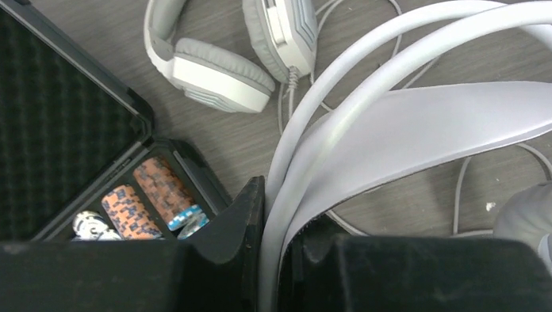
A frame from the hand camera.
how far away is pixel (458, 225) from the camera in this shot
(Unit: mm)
Looks like 346 millimeters.
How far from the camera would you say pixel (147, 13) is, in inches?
Looks like 15.2 inches.
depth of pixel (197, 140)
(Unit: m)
Approximately 0.420 meters.
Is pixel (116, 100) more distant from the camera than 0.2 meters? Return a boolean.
true
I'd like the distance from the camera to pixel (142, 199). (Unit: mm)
The camera is 378 millimeters from pixel (142, 199).
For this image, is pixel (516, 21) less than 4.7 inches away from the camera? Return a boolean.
true
